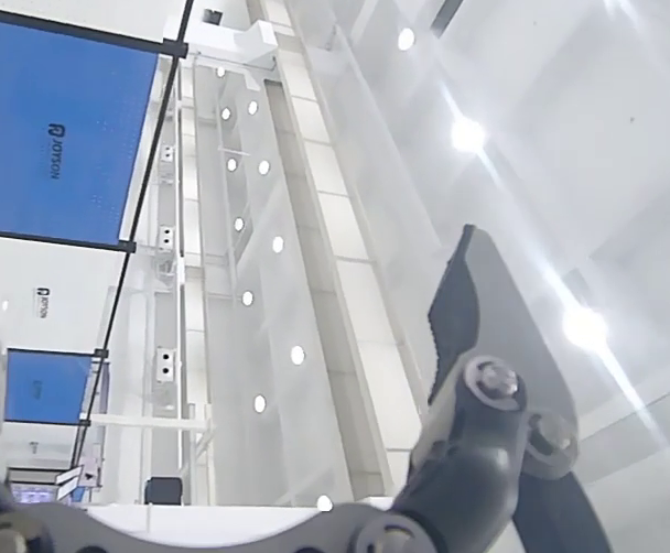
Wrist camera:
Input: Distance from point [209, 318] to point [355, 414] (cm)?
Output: 245.1 centimeters
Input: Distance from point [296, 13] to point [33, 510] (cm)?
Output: 852.6 centimeters
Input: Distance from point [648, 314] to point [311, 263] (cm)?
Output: 378.4 centimeters
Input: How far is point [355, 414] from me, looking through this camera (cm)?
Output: 666.2 centimeters
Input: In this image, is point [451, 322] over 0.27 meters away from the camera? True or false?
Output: false
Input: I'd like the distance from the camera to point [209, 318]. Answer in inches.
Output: 303.1 inches
